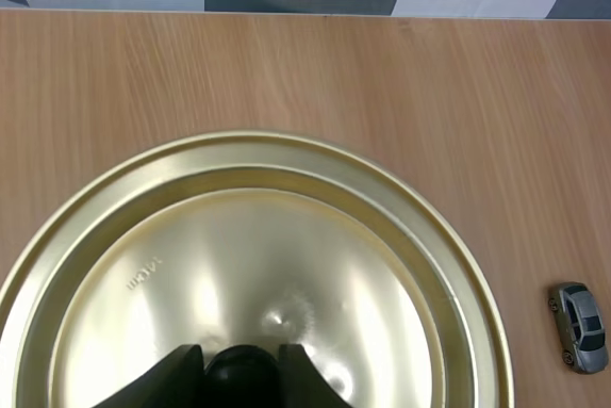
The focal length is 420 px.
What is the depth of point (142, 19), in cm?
30.9
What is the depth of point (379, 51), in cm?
34.2
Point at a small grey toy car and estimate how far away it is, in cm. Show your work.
Location: (581, 325)
Opposite edges: (567, 282), (591, 372)
Apparent size = sqrt((591 - 567)^2 + (372 - 282)^2) = 93 px
Real size: about 6.7 cm
Distance = focal length * real size / apparent size = 420 * 6.7 / 93 = 30.3 cm
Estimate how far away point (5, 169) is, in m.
0.269
